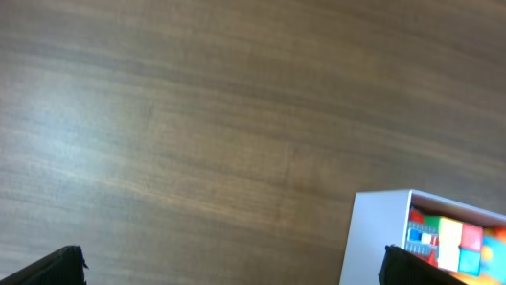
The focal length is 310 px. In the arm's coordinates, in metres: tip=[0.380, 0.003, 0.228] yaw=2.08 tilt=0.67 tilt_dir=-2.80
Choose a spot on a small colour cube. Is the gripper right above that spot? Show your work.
Small colour cube: at (469, 267)
Going straight down, the gripper lands at: (201, 228)
Offset right in the image ≈ 0.266 m
Offset up in the image ≈ -0.035 m
Image right, in the arm's axes = (cos(yaw), sin(yaw)) = (cos(2.08), sin(2.08)) = (-0.487, 0.873)
Image up, in the arm's axes = (-sin(yaw), cos(yaw)) = (-0.873, -0.487)
Move = offset right × image right + offset up × image up = 0.266 × (-0.487, 0.873) + (-0.035) × (-0.873, -0.487) = (-0.099, 0.249) m
Goal = tip + move = (0.380, 0.003) + (-0.099, 0.249) = (0.281, 0.252) m
Distance to move = √((-0.099)² + 0.249²) = 0.268 m
Lined up (within 0.02 m)? 0.268 ≥ 0.02, so no
